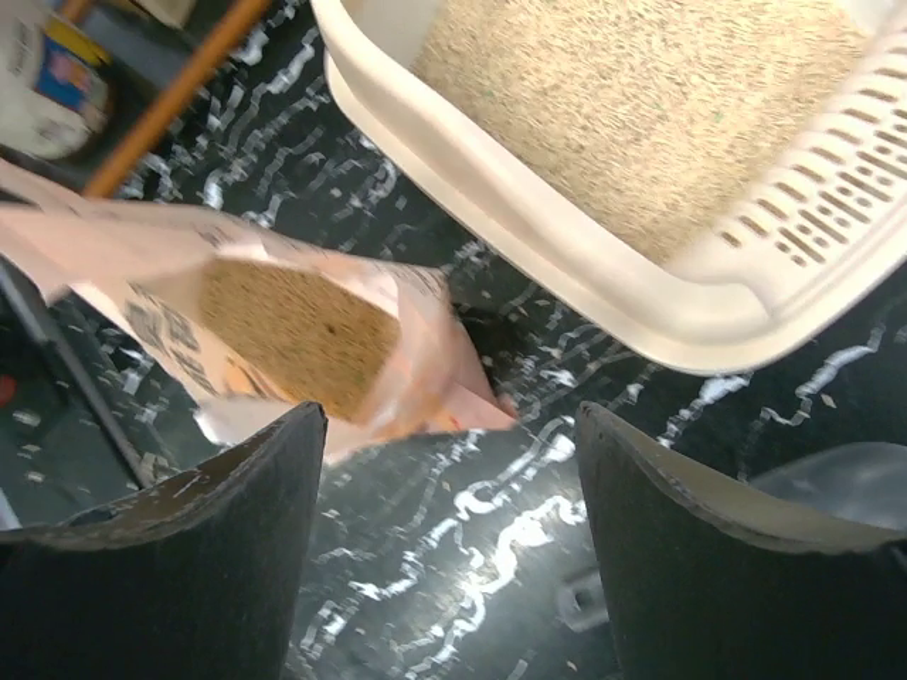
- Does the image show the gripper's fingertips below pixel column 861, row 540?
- No.
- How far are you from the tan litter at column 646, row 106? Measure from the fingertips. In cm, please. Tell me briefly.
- It measures 30.6 cm.
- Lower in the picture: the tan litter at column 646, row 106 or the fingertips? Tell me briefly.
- In the picture, the fingertips appear lower than the tan litter at column 646, row 106.
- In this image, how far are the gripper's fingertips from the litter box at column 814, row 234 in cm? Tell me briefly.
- Distance is 21.9 cm.
